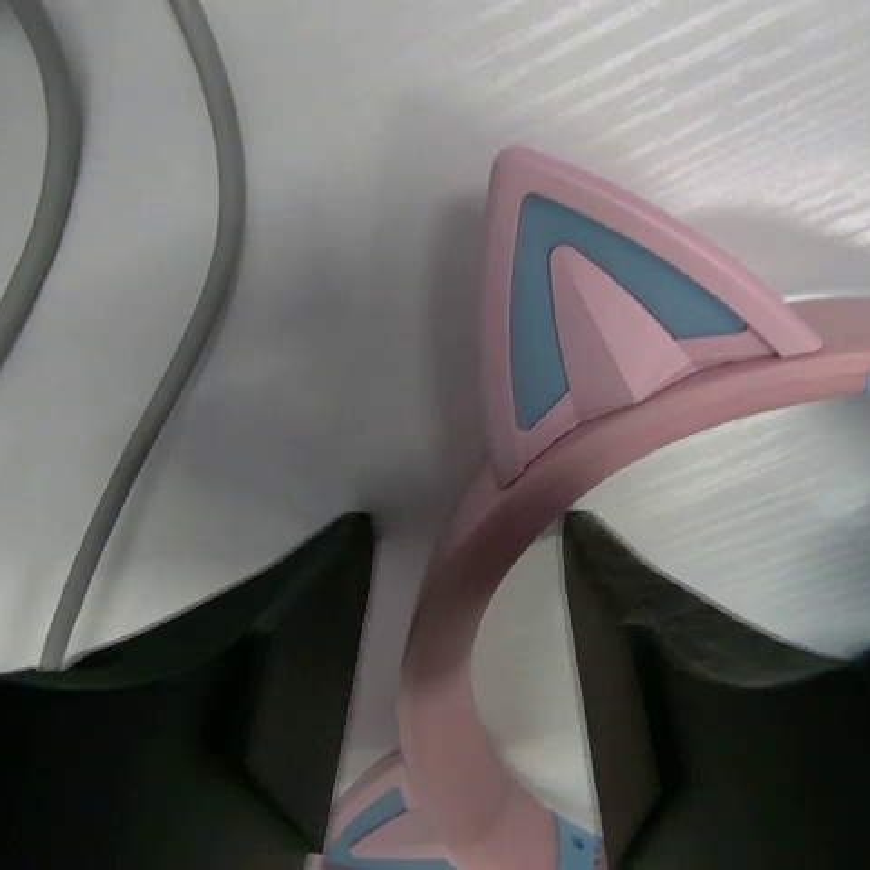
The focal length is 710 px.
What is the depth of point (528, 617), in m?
0.165
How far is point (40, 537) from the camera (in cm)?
14.6
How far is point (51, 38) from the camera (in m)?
0.103
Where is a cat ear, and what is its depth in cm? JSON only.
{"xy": [608, 303], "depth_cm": 9.8}
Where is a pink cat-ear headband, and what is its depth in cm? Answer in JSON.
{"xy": [633, 339], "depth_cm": 10.0}
